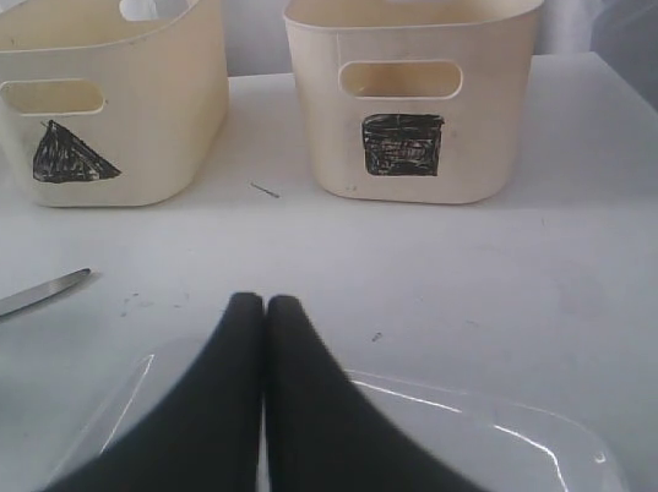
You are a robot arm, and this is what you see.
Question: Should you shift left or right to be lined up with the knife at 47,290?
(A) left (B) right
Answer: (A) left

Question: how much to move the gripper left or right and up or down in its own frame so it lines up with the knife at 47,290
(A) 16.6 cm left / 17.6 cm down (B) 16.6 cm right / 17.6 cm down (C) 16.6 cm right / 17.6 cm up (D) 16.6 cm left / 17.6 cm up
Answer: (A) 16.6 cm left / 17.6 cm down

